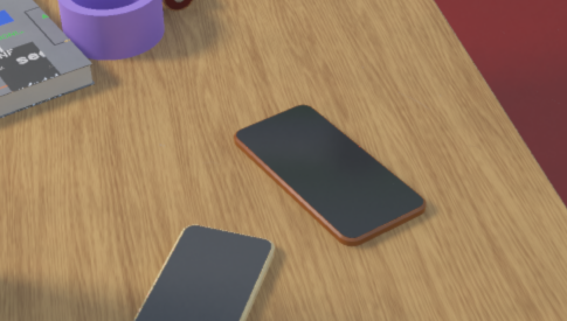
Quick one: the spot at pixel (548, 197) or the spot at pixel (36, 32), which is farther out from the camera?
the spot at pixel (36, 32)
Estimate depth: the phone at (330, 175).
about 32.6 inches
Say the depth of the spot at pixel (332, 209).
about 31.4 inches
what depth is the spot at pixel (277, 120) at
about 34.8 inches
Find the real distance, not the image one, between the spot at pixel (332, 209) and the phone at (330, 175).
about 1.6 inches
depth from camera for the spot at pixel (233, 103)
about 36.2 inches
Depth to the spot at pixel (73, 6), please.
about 37.7 inches
Tell me how far into the scene the spot at pixel (559, 99) sits, measured from the camera.
about 84.7 inches
